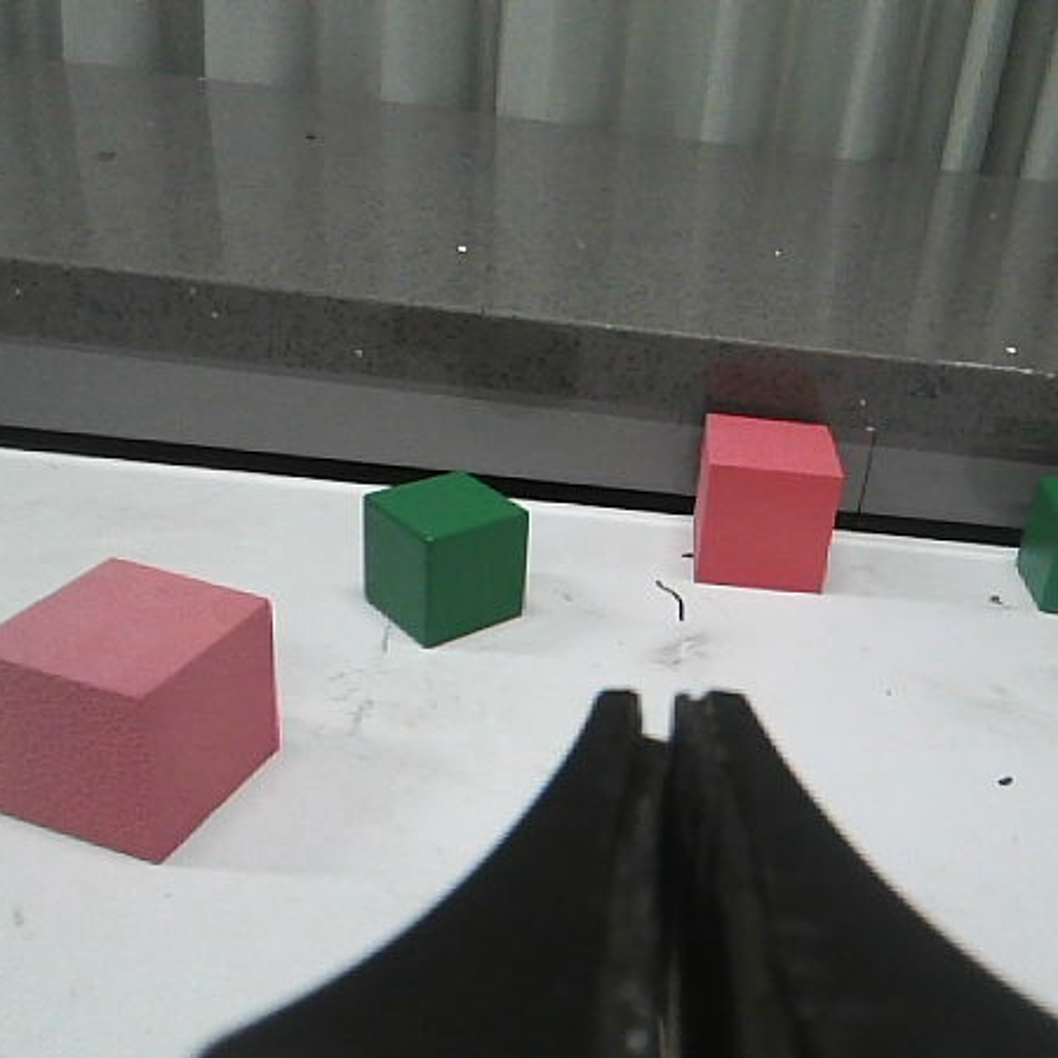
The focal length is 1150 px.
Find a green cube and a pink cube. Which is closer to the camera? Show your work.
Green cube: at (443, 539), depth: about 43.9 cm
Pink cube: at (125, 704), depth: about 31.7 cm
Compare the depths: 31.7 < 43.9
Closer: pink cube
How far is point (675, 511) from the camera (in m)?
0.597
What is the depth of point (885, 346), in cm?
56.8
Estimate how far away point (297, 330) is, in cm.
55.3
